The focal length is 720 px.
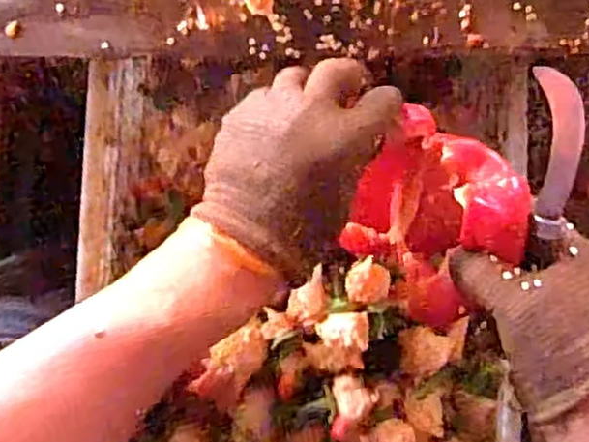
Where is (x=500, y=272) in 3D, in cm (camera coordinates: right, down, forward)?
(11.7, 2.9, 39.9)

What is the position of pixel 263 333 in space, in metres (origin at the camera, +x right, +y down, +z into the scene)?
(-0.023, 0.091, 0.603)

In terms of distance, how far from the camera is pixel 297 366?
615mm

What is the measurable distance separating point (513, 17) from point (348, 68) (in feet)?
0.620

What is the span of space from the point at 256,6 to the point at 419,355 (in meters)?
0.312

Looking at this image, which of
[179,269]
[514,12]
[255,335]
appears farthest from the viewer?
[255,335]

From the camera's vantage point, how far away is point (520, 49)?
0.551 meters

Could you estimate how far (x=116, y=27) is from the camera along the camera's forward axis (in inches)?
21.84

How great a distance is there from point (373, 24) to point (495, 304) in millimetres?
255

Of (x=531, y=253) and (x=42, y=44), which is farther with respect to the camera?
(x=42, y=44)

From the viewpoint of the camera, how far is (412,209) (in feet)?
1.529

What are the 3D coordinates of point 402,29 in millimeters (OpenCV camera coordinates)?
(85, -150, 549)

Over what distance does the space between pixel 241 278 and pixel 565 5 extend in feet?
1.147

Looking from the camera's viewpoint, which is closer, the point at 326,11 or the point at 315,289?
the point at 326,11

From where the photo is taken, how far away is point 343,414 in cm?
58.4

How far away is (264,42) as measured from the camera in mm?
547

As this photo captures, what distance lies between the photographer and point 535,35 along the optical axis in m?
0.547

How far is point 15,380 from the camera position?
37.1cm

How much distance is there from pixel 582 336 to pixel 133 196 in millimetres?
443

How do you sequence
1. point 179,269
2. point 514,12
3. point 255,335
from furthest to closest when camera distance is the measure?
point 255,335 > point 514,12 > point 179,269

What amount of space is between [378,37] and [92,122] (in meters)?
0.243

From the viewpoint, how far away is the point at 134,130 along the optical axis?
69.9 cm
